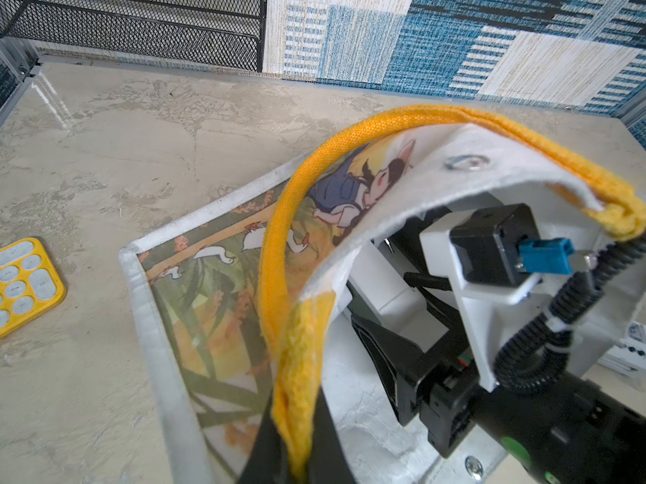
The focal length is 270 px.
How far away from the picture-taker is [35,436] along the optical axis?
210 mm

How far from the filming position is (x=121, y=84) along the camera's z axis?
1.337 ft

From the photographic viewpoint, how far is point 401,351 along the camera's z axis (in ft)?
0.630

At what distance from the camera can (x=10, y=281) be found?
0.802 ft

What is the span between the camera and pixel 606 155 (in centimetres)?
57.0

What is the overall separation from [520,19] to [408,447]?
62.8cm

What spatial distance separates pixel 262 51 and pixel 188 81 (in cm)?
17.9

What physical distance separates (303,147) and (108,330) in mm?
330

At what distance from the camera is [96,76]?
1.332ft

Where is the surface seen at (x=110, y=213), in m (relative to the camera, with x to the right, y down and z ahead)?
(-0.258, -0.032, 0.308)

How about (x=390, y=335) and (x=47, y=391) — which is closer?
(x=390, y=335)

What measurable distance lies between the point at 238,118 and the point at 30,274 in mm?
318

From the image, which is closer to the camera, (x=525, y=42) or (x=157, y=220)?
(x=157, y=220)

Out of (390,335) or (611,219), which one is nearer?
(611,219)

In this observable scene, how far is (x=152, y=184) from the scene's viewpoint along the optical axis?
1.107ft

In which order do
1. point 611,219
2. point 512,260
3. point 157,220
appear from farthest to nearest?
point 157,220
point 512,260
point 611,219

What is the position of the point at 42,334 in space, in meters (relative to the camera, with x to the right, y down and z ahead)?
(-0.270, 0.084, 0.240)

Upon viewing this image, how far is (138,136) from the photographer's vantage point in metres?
0.368

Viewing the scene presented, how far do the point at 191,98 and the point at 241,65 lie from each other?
0.416 ft

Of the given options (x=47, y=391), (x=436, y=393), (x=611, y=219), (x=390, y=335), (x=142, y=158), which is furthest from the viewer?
(x=142, y=158)

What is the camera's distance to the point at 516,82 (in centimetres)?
57.6

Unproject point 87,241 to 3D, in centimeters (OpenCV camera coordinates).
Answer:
(-26.9, -0.1, 28.8)

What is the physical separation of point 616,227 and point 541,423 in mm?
111
